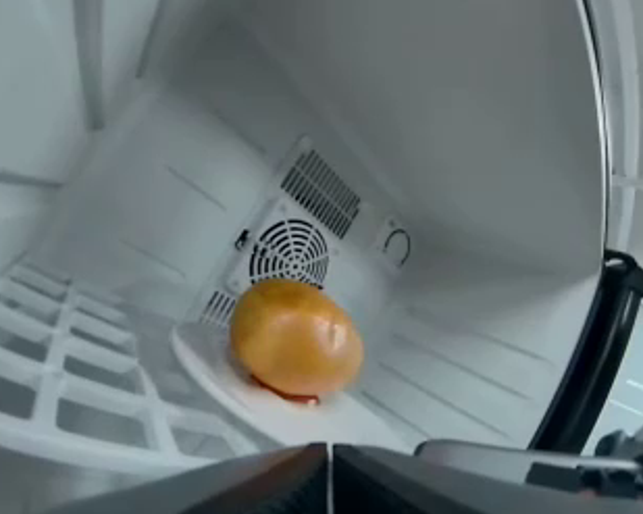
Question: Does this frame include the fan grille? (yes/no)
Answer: Yes.

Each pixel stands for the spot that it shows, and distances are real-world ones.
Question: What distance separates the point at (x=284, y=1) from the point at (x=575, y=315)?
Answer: 35.5 cm.

